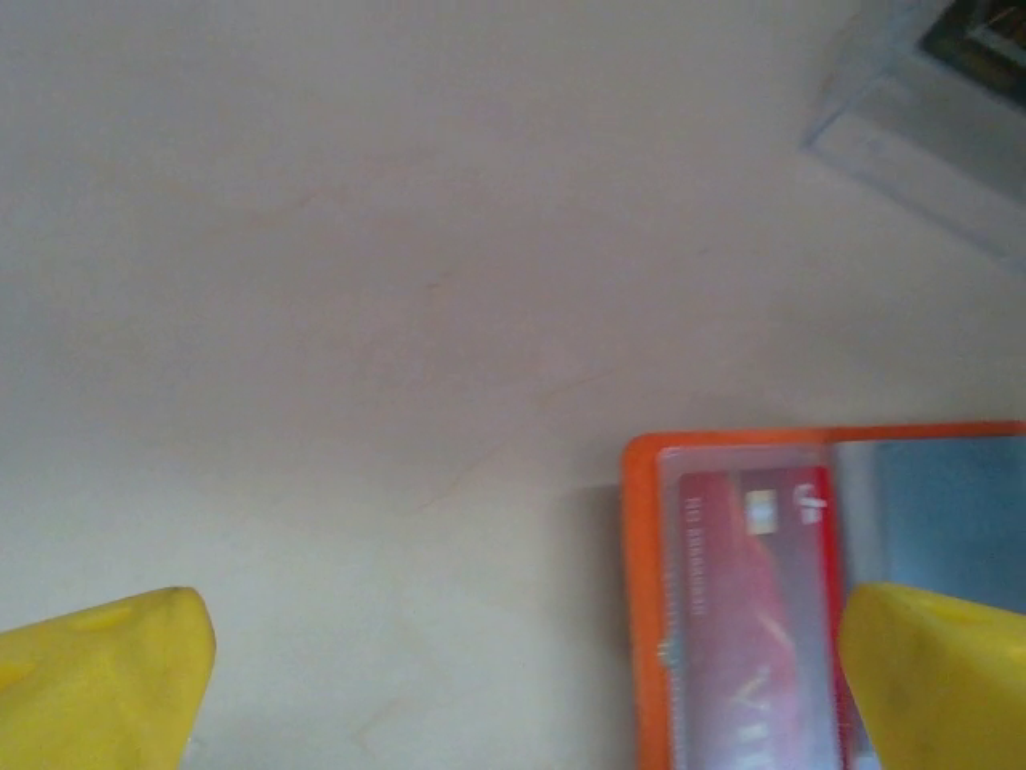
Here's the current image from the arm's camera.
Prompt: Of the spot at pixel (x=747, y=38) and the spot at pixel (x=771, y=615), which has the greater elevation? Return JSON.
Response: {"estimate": "spot at pixel (x=771, y=615)"}

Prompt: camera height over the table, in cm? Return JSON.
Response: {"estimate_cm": 17.3}

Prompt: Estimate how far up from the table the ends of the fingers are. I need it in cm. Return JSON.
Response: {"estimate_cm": 7.7}

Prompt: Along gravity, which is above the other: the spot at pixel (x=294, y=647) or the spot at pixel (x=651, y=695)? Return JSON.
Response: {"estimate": "spot at pixel (x=651, y=695)"}

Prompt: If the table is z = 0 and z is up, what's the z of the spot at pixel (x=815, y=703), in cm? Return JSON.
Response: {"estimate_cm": 1.8}

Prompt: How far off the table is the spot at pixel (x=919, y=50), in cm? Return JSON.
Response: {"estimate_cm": 2.7}

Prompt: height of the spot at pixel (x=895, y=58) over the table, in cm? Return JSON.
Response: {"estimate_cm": 2.4}

